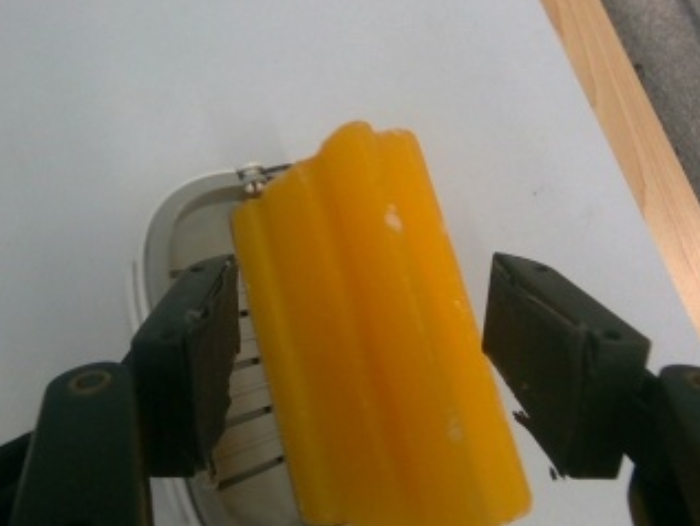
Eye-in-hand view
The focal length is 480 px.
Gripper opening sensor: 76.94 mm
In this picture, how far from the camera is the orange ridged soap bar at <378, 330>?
0.125 m.
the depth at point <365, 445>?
0.123 m.
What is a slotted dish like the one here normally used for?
It is normally used to hold something wet, such as soap, and let water drain away.
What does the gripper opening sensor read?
76.94 mm
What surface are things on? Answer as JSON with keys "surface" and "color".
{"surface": "tabletop", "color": "white"}
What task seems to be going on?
The gripper seems to be about to grasp, or to have just released, the object between its open jaws.
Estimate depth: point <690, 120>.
1.105 m.
